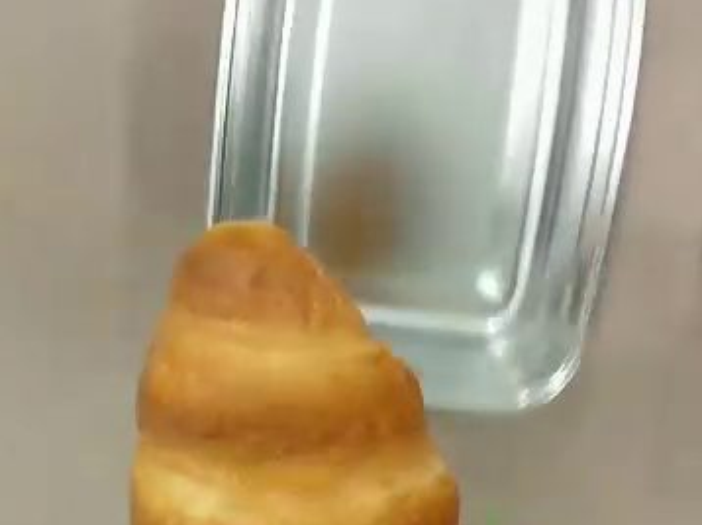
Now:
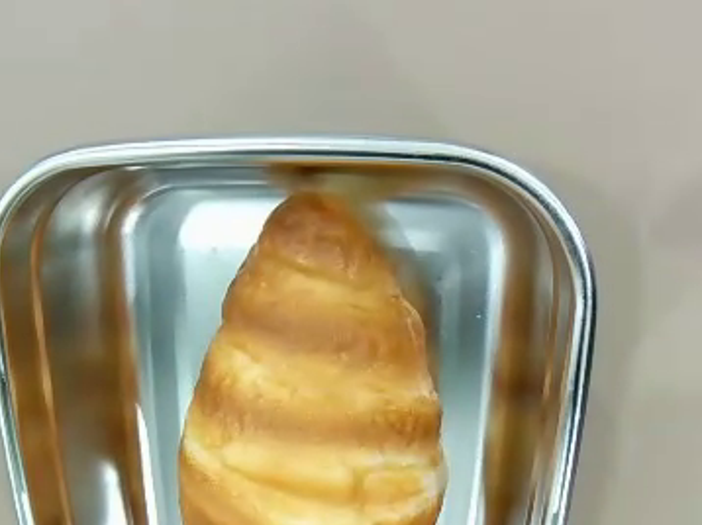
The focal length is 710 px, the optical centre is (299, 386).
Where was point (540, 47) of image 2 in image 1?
out of view
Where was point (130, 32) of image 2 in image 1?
out of view
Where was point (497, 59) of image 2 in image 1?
out of view
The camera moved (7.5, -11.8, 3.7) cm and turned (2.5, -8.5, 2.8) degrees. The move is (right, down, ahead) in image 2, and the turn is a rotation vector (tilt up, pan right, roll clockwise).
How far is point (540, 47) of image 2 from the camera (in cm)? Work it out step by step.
In image 1: out of view, so can't triangulate
Depth by eye: about 15.7 cm
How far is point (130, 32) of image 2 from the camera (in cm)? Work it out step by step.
In image 1: out of view, so can't triangulate
Depth by eye: about 17.6 cm
